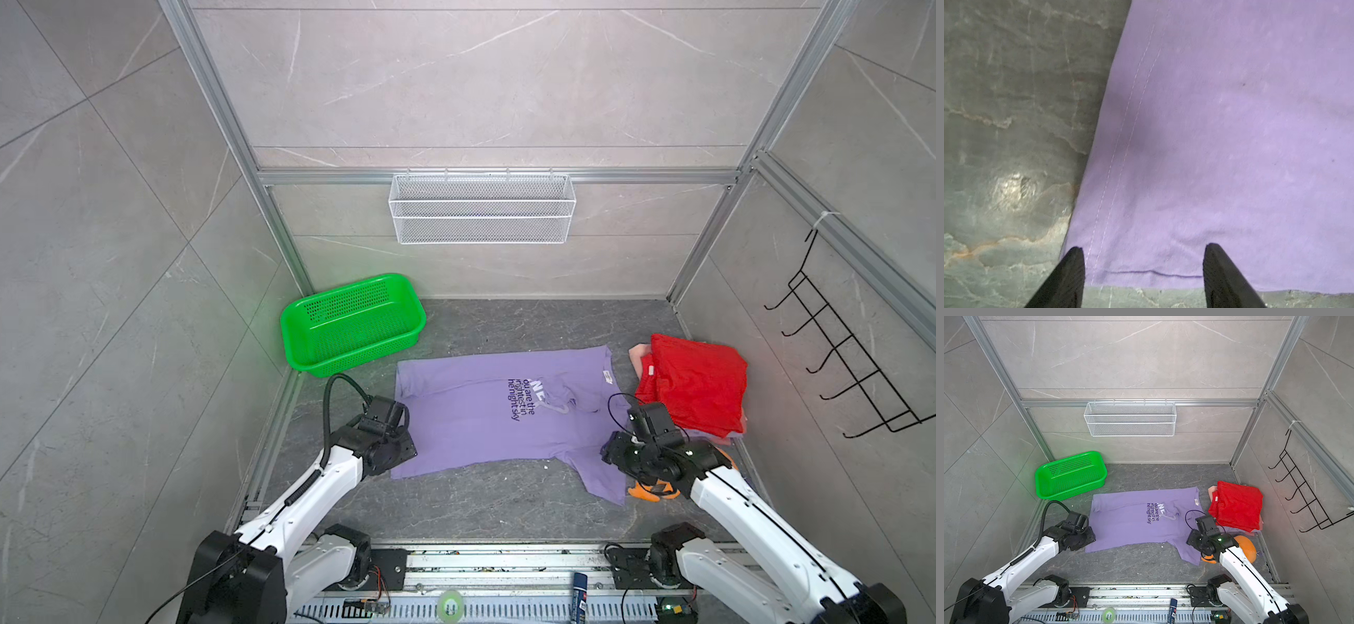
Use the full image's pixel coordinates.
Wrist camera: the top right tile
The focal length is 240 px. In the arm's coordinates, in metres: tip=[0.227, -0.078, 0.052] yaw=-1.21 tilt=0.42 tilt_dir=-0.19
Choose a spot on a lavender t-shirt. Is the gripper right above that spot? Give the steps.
Lavender t-shirt: at (1284, 108)
Where the gripper would land: (1124, 212)
Error right in the image ~ 0.099 m
Error up in the image ~ 0.055 m
Image right, in the arm's axes = (cos(yaw), sin(yaw)) = (cos(-1.21), sin(-1.21)) = (0.353, -0.936)
Image up, in the arm's axes = (-sin(yaw), cos(yaw)) = (0.936, 0.353)
Move = error right * image right + error up * image up = 0.099 * (0.353, -0.936) + 0.055 * (0.936, 0.353) = (0.086, -0.073) m
Target = tip + move = (0.227, -0.078) + (0.086, -0.073) = (0.313, -0.151) m
Distance to move = sqrt(0.086**2 + (-0.073)**2) = 0.113 m
Lined up (within 0.02 m)? 0.113 >= 0.02, so no
